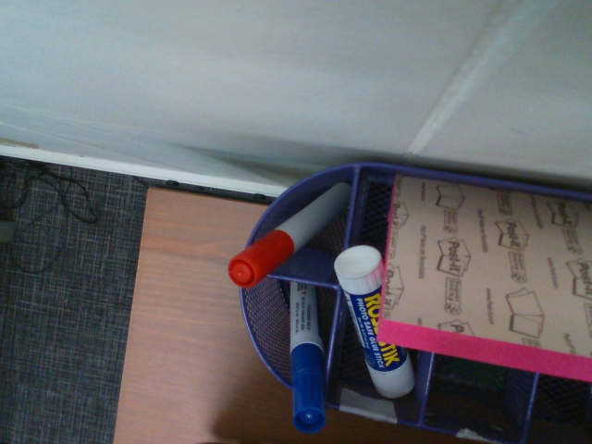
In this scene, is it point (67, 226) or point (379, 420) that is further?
point (67, 226)

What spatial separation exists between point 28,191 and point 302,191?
1056 mm

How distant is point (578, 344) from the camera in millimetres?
192

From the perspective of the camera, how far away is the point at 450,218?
0.247m

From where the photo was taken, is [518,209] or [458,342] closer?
[458,342]

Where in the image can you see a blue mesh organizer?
[277, 370]

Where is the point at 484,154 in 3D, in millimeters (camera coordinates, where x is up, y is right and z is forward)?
(23, 69, 209)

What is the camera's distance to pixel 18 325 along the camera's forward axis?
1.194 meters

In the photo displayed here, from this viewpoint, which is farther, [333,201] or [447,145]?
[333,201]

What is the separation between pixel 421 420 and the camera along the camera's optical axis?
24.3cm

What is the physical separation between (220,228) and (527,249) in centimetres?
19.3

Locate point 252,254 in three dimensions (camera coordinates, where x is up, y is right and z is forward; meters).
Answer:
(-0.016, -0.019, 0.232)

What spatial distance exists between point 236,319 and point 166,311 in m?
0.047

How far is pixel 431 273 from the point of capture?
0.216 m

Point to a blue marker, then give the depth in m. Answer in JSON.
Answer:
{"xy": [307, 370], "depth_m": 0.241}

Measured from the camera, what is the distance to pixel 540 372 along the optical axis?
0.192 metres

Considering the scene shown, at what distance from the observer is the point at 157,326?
36.7 centimetres

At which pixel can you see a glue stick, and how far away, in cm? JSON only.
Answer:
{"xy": [370, 315], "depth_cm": 23.7}

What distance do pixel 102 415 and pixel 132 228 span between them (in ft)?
1.306

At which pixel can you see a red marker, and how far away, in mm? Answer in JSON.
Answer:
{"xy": [277, 249], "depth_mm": 247}

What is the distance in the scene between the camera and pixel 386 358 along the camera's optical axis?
0.252m
